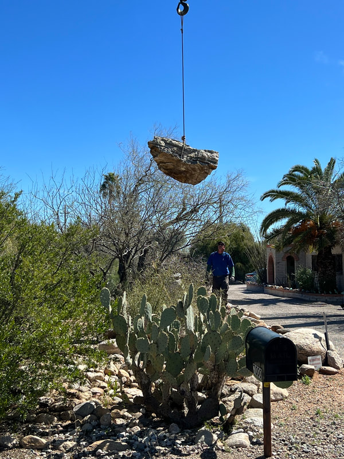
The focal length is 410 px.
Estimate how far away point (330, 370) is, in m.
5.805
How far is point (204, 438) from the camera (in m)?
3.703
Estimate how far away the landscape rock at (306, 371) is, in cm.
559.4
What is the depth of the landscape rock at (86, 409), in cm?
422.7
